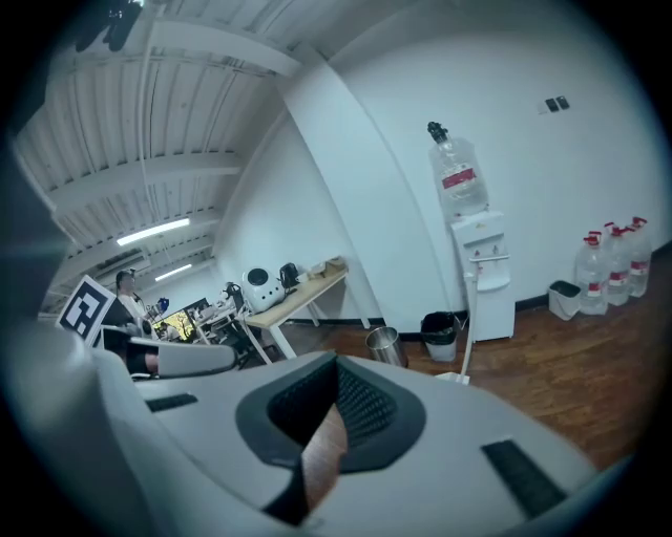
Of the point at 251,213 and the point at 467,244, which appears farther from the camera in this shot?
the point at 251,213

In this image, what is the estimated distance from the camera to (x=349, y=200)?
1128 mm

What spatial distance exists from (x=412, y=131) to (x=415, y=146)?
0.388 ft

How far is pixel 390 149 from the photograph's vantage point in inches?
40.25

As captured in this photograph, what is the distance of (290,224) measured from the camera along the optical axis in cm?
197.4

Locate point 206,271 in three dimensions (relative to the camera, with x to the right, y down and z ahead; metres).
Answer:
(-4.334, 0.216, 4.483)

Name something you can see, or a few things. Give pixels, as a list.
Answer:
- steel can (384, 345)
- dustpan handle (469, 320)

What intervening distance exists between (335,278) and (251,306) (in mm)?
794

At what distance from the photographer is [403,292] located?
1128mm

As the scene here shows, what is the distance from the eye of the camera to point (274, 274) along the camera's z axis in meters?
2.644

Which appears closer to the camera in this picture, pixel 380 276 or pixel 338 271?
pixel 380 276

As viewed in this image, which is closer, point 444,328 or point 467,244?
point 467,244

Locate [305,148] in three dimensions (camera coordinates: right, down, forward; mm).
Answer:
(-316, -1234, 1442)

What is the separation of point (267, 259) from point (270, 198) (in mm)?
1061

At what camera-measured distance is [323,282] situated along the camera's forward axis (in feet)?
4.809

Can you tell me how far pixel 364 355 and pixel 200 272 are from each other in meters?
5.652

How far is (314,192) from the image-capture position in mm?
1582

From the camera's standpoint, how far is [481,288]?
73.7 centimetres
